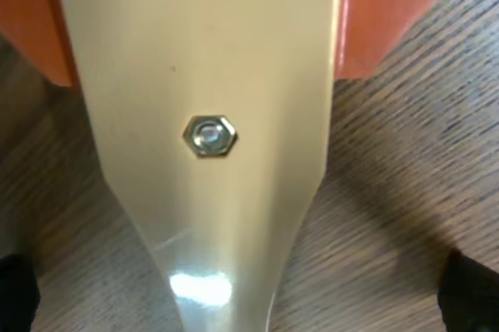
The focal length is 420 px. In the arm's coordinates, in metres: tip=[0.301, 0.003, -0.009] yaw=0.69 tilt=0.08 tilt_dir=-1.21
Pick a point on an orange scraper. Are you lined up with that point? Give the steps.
Orange scraper: pixel (192, 1)
Spot straight below the gripper: (232, 275)
Error right in the image ≈ -0.004 m
Error up in the image ≈ 0.064 m
Image right, in the arm's axes = (cos(yaw), sin(yaw)) = (cos(0.69), sin(0.69)) = (0.771, 0.637)
Image up, in the arm's axes = (-sin(yaw), cos(yaw)) = (-0.637, 0.771)
Move = error right × image right + error up × image up = -0.004 × (0.771, 0.637) + 0.064 × (-0.637, 0.771) = (-0.044, 0.047) m
Target = tip + move = (0.301, 0.003) + (-0.044, 0.047) = (0.257, 0.050) m
Distance to move = √((-0.044)² + 0.047²) = 0.064 m
Lined up (within 0.02 m)? 0.064 ≥ 0.02, so no
